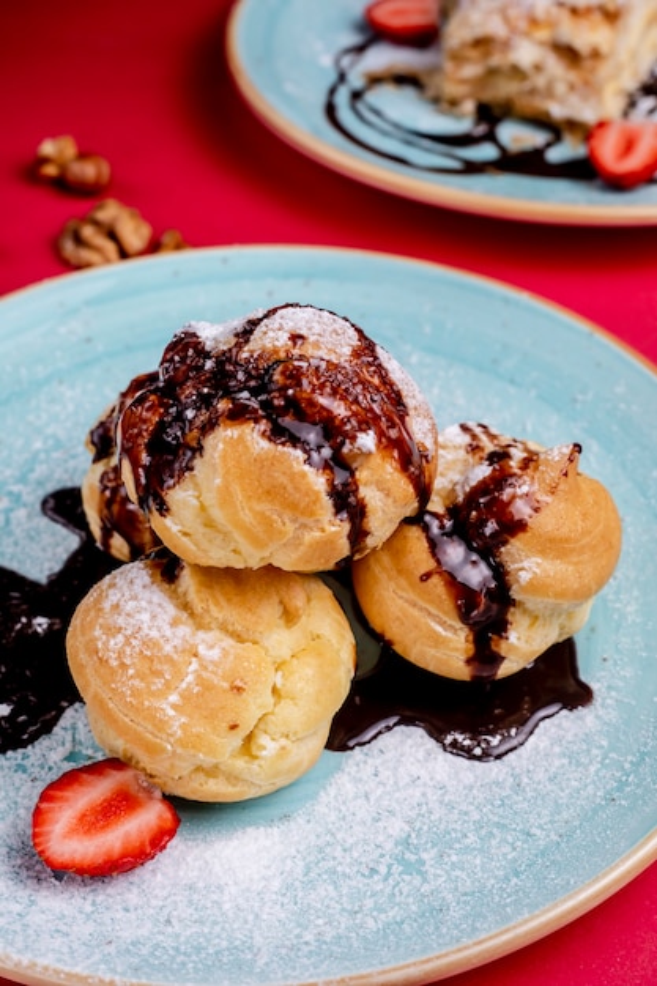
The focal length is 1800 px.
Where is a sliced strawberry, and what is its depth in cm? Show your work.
Pixel: (101, 819)
Endpoints: (32, 829), (175, 811)
Size in the image = sqrt((175 - 32)^2 + (829 - 811)^2) = 144 px
Physical size: about 2.8 cm
Distance = focal length * physical size / size in the image = 1800 * 2.8 / 144 = 35.0 cm
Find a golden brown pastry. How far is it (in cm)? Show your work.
Pixel: (276, 443)
Endpoints: (122, 449), (434, 433)
Size in the image = sqrt((434 - 122)^2 + (449 - 433)^2) = 312 px
Physical size: about 6.0 cm
Distance = focal length * physical size / size in the image = 1800 * 6.0 / 312 = 34.6 cm
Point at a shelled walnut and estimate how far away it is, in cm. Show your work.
Pixel: (104, 235)
Endpoints: (59, 248), (148, 224)
Size in the image = sqrt((148 - 59)^2 + (248 - 224)^2) = 92 px
Physical size: about 2.7 cm
Distance = focal length * physical size / size in the image = 1800 * 2.7 / 92 = 52.8 cm
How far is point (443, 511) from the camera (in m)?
0.375
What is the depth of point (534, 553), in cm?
36.7
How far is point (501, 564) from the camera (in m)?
0.370
